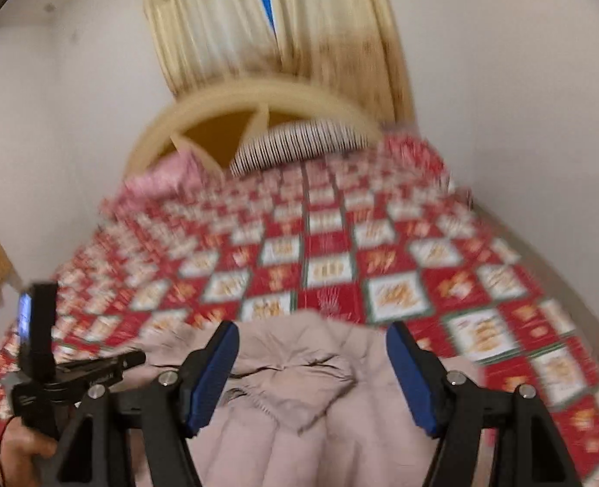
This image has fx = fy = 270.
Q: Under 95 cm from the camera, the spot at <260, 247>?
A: yep
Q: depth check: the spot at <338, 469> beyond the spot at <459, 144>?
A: nope
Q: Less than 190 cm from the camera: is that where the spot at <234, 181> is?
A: yep
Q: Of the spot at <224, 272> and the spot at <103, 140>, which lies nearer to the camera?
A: the spot at <224, 272>
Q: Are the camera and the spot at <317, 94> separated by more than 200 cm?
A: nope
